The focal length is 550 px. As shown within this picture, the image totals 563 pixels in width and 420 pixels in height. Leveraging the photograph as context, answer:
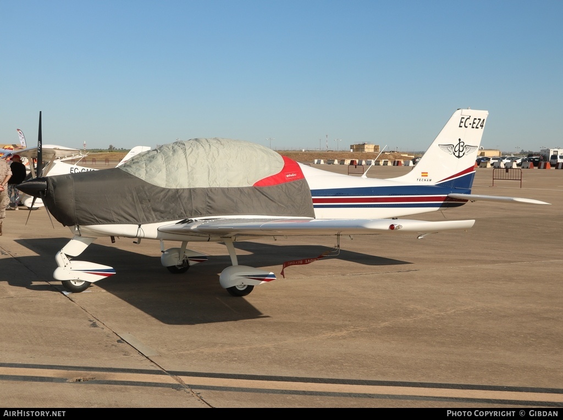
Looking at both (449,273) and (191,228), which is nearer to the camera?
(191,228)

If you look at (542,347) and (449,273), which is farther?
(449,273)

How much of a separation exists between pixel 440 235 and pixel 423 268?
4.37m

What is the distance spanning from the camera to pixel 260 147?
328 inches

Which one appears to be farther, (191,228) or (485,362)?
(191,228)

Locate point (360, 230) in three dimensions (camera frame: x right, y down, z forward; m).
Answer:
(0.85, 0.22, 5.89)

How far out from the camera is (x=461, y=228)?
6.32 meters

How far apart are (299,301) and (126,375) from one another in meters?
3.04

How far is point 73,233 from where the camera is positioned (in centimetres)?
748

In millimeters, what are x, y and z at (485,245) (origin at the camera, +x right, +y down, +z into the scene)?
(4471, 770, 12008)

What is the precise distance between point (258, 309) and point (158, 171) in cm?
240

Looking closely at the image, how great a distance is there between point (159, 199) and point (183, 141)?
104 cm

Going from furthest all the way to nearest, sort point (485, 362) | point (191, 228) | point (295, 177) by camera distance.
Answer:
point (295, 177) > point (191, 228) > point (485, 362)

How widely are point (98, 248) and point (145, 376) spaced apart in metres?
7.24

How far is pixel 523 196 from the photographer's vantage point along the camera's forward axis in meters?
24.7

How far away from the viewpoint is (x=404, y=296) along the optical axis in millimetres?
7410

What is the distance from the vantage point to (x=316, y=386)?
4.40 meters

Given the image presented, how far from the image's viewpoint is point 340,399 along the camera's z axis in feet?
13.5

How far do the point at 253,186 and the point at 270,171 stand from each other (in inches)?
14.9

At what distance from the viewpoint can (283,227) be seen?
6.55m

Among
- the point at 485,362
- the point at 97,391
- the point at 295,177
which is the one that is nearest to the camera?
the point at 97,391

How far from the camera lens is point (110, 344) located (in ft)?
17.6

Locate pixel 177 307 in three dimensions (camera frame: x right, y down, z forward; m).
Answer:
(-1.28, 1.21, 6.77)
